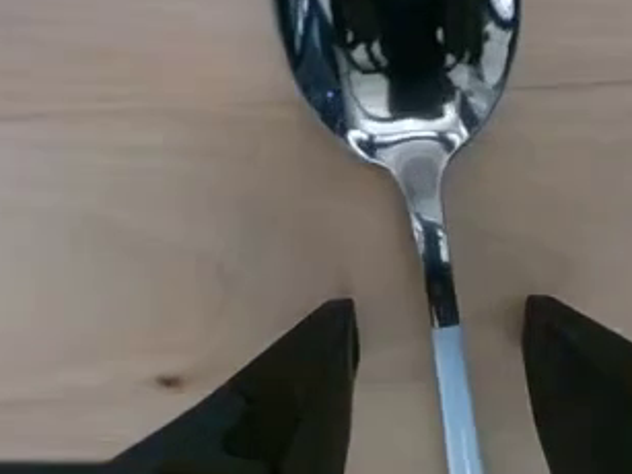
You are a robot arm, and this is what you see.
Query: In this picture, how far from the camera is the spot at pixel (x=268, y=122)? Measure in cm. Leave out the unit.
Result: 10.4
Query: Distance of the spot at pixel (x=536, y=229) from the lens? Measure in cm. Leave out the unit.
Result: 10.3
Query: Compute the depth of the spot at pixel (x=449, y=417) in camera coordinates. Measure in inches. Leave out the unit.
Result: 4.2
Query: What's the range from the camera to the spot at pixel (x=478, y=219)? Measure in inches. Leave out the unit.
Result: 4.1
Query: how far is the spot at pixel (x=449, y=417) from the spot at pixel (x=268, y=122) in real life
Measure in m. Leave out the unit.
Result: 0.055
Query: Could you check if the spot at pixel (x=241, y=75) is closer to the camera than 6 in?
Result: yes
